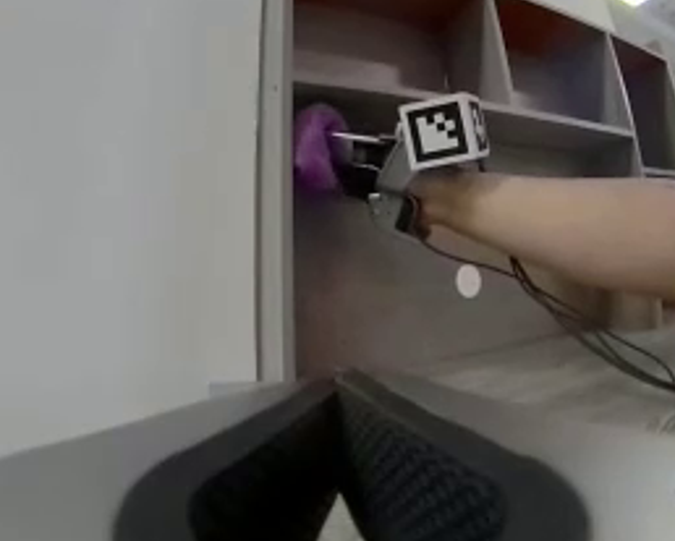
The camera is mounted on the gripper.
### Report the depth value at the point at (x=22, y=299). Answer in a sentence.
The point at (x=22, y=299) is at a depth of 0.38 metres.

### Please tell me whether the point at (x=155, y=267) or the point at (x=469, y=61) is farther from the camera. Answer in a sentence.
Ranking the point at (x=155, y=267) and the point at (x=469, y=61) by depth, the farther comes out as the point at (x=469, y=61).

### Taking 0.2 metres as the threshold, is the point at (x=404, y=262) beyond it from the camera? Return a boolean.
true

### If I'm looking through this camera, how far away is the point at (x=383, y=320)? Answer in a sentence.
The distance from the camera to the point at (x=383, y=320) comes out to 0.55 metres.

### distance camera the point at (x=202, y=241)
Answer in a sentence.
The point at (x=202, y=241) has a depth from the camera of 0.46 metres.

### Report the depth value at the point at (x=126, y=11). Answer in a sentence.
The point at (x=126, y=11) is at a depth of 0.42 metres.

